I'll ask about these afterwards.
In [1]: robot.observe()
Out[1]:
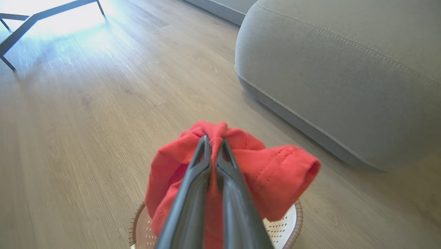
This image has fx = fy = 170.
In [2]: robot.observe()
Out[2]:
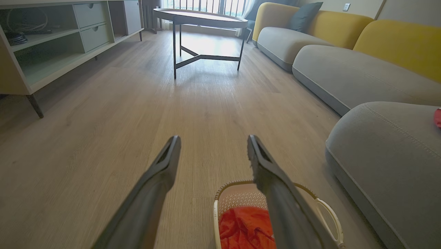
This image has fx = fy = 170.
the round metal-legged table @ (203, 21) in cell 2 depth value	120.4 cm
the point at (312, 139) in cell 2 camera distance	95.7 cm
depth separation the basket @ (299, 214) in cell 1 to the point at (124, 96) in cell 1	40.7 cm
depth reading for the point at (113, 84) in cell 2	122.4 cm
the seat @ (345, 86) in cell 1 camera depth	36.3 cm
